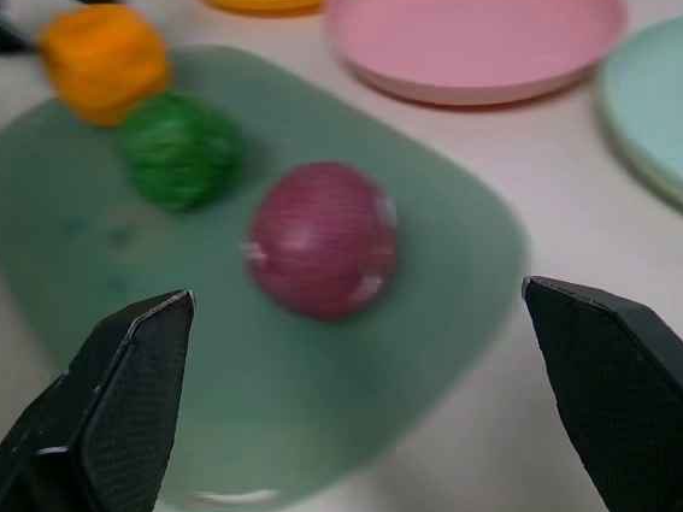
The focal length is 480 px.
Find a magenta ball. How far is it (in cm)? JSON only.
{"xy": [322, 237], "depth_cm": 17.1}
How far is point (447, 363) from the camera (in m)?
0.183
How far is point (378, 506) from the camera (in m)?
0.158
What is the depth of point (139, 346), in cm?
7.2
